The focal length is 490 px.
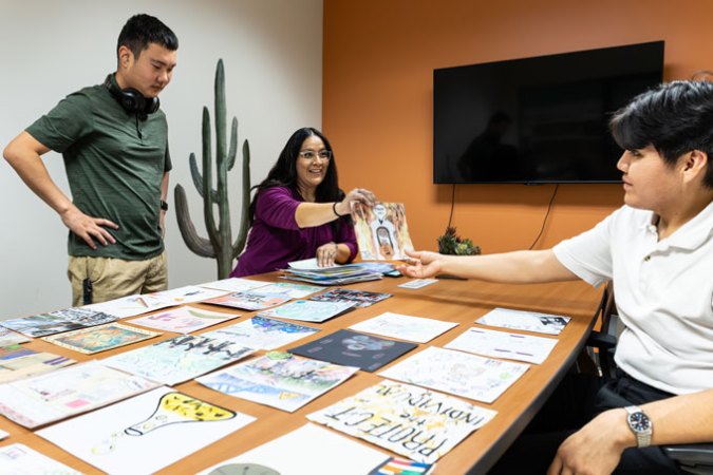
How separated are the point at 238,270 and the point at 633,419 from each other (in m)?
1.69

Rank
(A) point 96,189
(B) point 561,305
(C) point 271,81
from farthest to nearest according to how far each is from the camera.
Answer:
(C) point 271,81
(A) point 96,189
(B) point 561,305

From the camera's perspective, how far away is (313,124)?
4242 millimetres

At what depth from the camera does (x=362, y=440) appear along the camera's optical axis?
2.22 feet

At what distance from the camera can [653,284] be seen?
1.05 metres

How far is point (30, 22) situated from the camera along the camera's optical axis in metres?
2.31

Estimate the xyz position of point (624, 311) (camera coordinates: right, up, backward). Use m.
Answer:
(0.62, -0.17, -1.12)

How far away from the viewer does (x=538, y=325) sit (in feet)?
4.08

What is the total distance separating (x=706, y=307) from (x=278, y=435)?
843 millimetres

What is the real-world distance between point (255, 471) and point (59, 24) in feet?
8.68

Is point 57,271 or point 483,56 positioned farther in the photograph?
point 483,56

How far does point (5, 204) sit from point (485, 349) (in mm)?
2325

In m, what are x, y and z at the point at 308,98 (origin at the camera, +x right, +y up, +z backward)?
(-0.41, 1.19, -4.16)

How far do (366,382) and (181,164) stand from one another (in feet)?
8.38

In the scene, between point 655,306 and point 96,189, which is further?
point 96,189

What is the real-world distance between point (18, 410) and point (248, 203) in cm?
289

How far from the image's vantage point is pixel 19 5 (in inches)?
89.4

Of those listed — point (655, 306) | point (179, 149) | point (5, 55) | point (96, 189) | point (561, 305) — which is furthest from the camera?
point (179, 149)

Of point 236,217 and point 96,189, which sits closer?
point 96,189

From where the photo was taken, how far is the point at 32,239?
94.5 inches

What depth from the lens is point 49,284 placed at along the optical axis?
2475 millimetres

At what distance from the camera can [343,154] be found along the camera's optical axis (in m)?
4.20

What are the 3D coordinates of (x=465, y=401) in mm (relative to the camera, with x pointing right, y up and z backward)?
(178, -269, -797)
